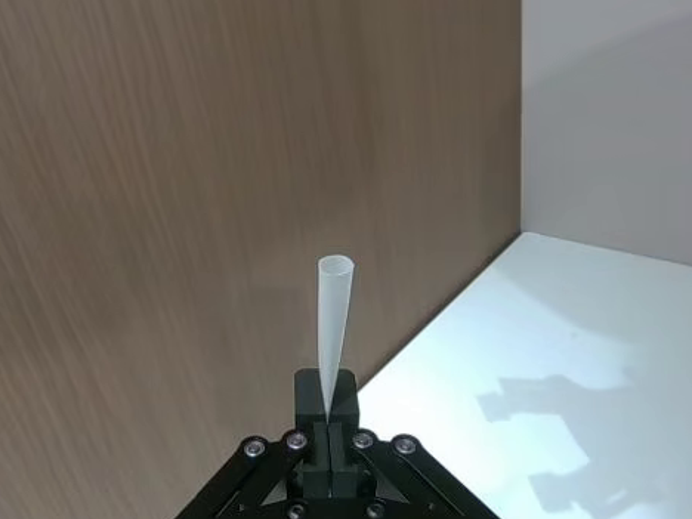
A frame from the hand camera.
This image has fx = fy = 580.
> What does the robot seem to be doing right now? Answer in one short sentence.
It is holding a white tube-like object upright in its gripper.
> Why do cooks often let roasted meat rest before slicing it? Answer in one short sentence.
Resting helps the meat keep more of its juices when it is cut.
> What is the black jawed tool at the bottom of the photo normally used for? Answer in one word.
Gripping
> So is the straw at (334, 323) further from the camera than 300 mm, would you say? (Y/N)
N
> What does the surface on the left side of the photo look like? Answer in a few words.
Brown wood-grain panel
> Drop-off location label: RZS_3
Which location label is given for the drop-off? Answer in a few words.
RZS_3
